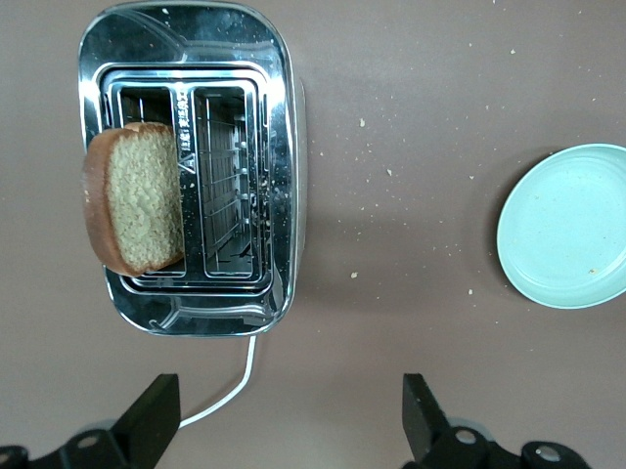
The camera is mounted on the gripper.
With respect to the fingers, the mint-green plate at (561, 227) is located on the right.
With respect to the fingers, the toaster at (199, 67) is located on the left.
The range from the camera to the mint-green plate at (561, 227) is 0.458 m.
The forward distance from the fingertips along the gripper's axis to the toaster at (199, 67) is 0.103 m.
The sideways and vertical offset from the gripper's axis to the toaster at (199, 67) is 0.068 m left and 0.169 m up.
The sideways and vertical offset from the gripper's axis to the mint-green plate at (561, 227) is 0.309 m right and 0.050 m up.
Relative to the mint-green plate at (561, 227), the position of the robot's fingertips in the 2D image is lower.
